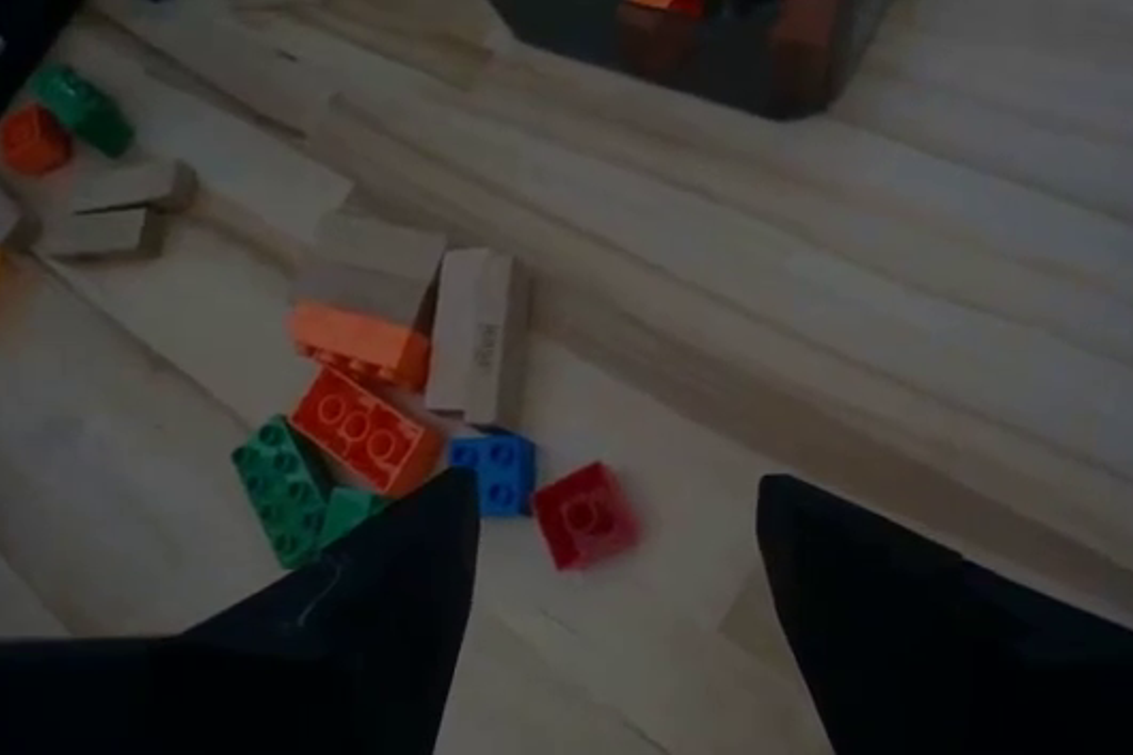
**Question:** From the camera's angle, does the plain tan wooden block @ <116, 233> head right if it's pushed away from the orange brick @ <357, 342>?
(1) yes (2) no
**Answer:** 2

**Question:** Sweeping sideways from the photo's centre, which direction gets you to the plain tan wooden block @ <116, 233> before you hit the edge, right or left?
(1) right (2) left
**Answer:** 2

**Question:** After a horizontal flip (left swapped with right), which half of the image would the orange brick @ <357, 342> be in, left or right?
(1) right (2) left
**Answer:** 1

